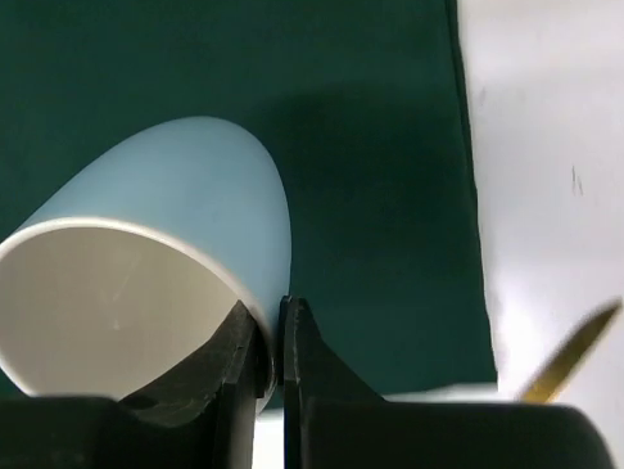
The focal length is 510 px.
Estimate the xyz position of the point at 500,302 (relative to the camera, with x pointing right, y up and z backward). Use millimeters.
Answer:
(115, -42, -312)

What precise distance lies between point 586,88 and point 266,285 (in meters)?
0.24

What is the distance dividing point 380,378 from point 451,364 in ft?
0.15

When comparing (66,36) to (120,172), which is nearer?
(120,172)

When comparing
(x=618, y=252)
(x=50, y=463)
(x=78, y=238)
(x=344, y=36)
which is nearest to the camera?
(x=50, y=463)

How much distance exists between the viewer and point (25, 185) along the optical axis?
30.7cm

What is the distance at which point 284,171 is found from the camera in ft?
0.97

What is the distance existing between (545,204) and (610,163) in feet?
0.13

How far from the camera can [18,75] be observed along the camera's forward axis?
0.956 ft

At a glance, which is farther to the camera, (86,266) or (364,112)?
(364,112)

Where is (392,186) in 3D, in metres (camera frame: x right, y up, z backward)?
(0.046, 0.027, -0.293)

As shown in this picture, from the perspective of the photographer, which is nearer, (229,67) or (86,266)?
(86,266)

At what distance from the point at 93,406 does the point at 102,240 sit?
14.5cm

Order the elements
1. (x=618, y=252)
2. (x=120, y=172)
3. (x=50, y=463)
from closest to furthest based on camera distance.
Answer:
(x=50, y=463)
(x=120, y=172)
(x=618, y=252)

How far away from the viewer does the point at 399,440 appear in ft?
0.11

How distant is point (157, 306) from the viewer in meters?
0.18

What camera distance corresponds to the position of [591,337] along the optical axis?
0.31 meters

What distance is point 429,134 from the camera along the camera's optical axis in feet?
0.93

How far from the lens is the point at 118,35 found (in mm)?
283

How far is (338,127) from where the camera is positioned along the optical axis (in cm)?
28.7

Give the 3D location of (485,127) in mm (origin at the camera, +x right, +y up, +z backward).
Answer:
(98, 60, -288)

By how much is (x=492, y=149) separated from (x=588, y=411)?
18.2 cm

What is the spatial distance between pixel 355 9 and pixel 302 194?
10.4 cm
